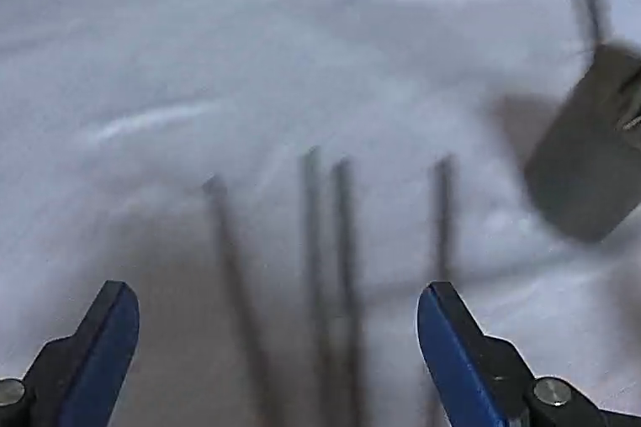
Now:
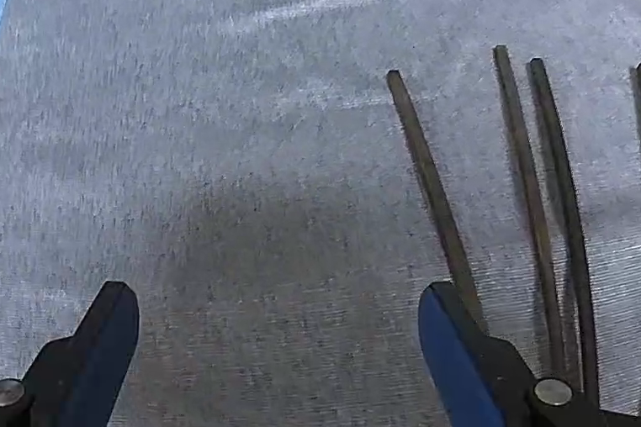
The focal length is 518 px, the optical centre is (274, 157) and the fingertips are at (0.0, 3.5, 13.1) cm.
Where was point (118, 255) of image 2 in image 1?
[3, 335]
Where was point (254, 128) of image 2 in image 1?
[102, 230]
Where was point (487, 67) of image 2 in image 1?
[295, 172]
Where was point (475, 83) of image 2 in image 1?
[286, 185]
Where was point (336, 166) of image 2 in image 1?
[167, 262]
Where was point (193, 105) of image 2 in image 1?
[54, 209]
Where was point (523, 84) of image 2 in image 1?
[324, 186]
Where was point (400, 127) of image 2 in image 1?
[215, 228]
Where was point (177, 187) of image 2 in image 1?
[43, 281]
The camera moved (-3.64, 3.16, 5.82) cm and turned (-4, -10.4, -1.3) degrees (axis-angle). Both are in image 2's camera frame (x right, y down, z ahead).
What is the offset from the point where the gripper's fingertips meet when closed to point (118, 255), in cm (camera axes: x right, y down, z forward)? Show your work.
Match in image 1: (3, 335)
Lens distortion: too large to triangulate
Estimated depth ~ 20.0 cm
Right of the camera ~ -6.3 cm
Down from the camera ~ 4.0 cm
From the fingertips = (right, down, depth) - fingertips = (-6.3, 4.0, 20.0) - (0.0, 3.5, 13.1) = (-6.3, 0.5, 6.9) cm
If I closed now, would that point be between the fingertips? no
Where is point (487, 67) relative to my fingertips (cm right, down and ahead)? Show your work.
Match in image 1: (295, 172)
Lens distortion: too large to triangulate
Estimated depth ~ 23.7 cm
Right of the camera ~ 10.5 cm
Down from the camera ~ -4.4 cm
From the fingertips = (right, down, depth) - fingertips = (10.5, -4.4, 23.7) - (0.0, 3.5, 13.1) = (10.5, -7.9, 10.6) cm
If I closed now, would that point be between the fingertips? no
